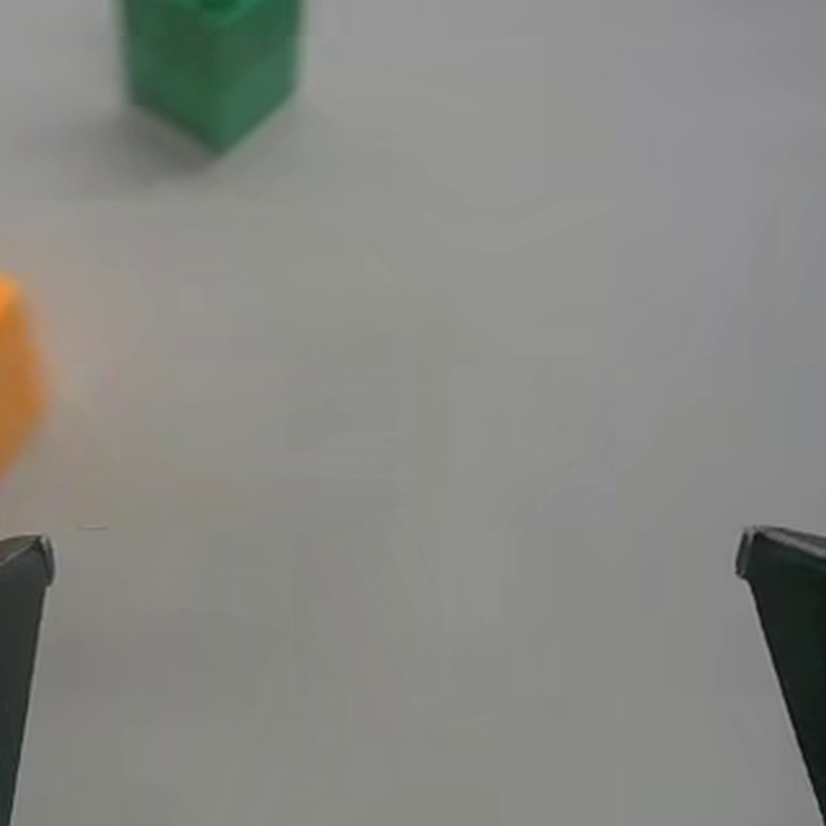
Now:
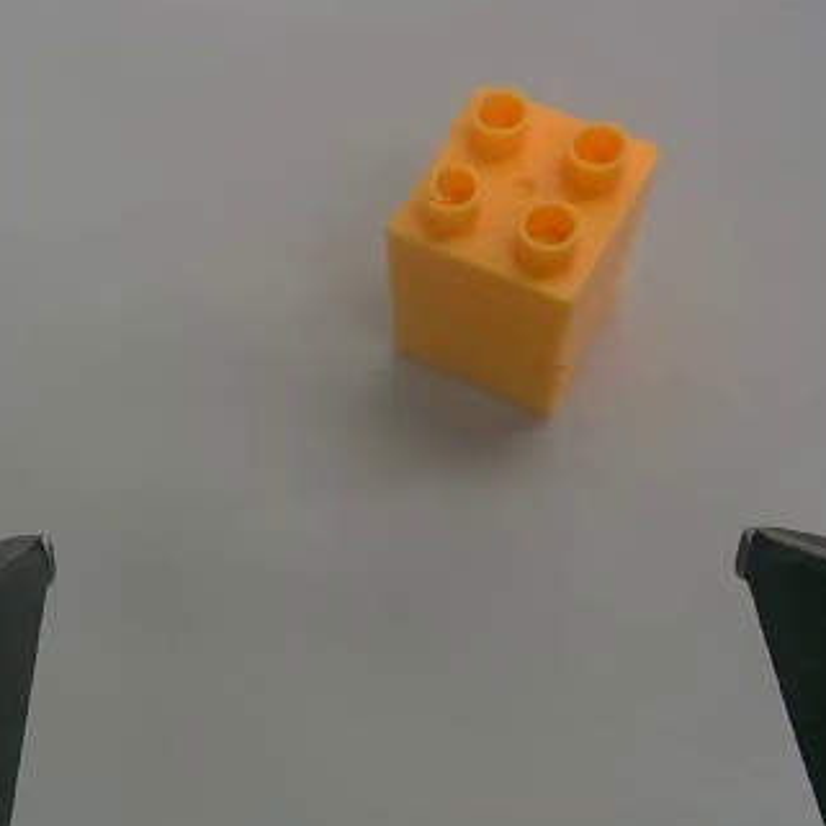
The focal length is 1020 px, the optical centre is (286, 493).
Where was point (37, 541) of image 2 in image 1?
on the gripper
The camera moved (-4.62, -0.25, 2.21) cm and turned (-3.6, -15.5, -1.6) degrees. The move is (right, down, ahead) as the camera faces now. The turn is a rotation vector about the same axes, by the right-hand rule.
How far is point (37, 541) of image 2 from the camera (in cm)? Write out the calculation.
Same point in image 1: it moves with the camera, so can't triangulate
Depth by eye ~ 9.8 cm
